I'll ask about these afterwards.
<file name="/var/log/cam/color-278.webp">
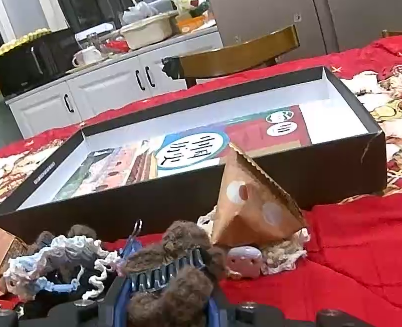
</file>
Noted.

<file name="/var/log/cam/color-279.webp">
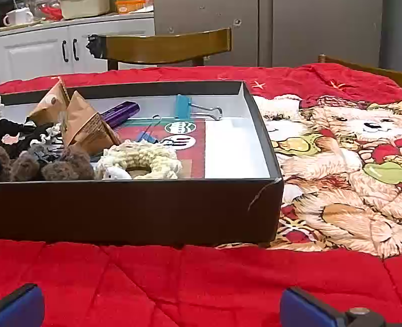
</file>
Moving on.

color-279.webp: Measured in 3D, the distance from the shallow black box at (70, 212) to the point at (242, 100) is 23.2 cm.
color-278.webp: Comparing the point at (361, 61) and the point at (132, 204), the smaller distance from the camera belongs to the point at (132, 204).
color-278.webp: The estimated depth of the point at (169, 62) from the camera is 124.3 cm.
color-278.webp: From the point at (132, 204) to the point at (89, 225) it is 4.3 cm.
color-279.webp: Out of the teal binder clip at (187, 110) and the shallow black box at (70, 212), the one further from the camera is the teal binder clip.
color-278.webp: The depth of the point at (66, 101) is 204.3 cm.
